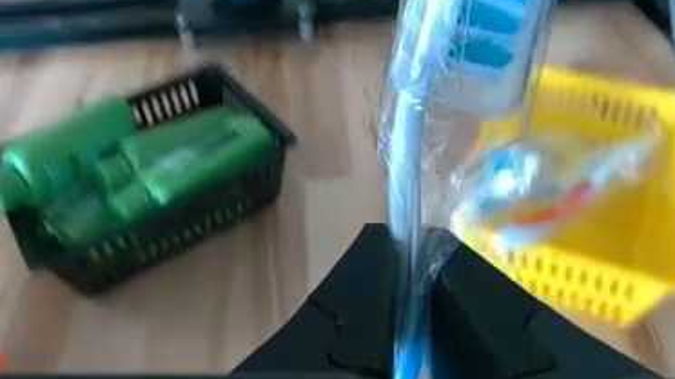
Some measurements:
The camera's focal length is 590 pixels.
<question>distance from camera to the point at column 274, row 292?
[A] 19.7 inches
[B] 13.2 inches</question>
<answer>B</answer>
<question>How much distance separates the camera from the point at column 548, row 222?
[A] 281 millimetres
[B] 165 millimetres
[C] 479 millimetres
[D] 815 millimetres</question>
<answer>A</answer>
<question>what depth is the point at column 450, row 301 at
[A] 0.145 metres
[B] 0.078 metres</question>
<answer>B</answer>
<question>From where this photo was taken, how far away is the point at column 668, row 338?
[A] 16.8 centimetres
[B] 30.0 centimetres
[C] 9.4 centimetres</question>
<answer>B</answer>
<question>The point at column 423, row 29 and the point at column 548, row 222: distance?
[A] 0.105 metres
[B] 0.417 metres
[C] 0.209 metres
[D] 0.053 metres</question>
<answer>C</answer>
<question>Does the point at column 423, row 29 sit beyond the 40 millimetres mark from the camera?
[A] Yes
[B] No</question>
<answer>A</answer>
